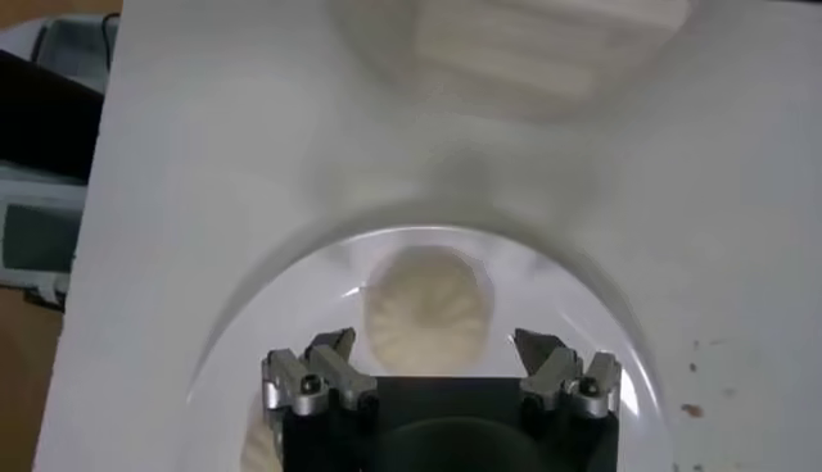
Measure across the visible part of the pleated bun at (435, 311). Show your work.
True size: about 8.8 cm
Endpoints: (364, 311), (492, 311)
Size in the image = 492 - 364 = 128 px
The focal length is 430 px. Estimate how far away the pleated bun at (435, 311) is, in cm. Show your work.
Depth = focal length * true size / size in the image = 430 * 8.8 / 128 = 29.6 cm
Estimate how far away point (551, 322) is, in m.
0.295
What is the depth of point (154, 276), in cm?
29.4
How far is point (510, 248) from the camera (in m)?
0.286
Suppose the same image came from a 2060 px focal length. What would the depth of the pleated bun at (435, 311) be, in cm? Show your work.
Depth = focal length * true size / size in the image = 2060 * 8.8 / 128 = 141.6 cm
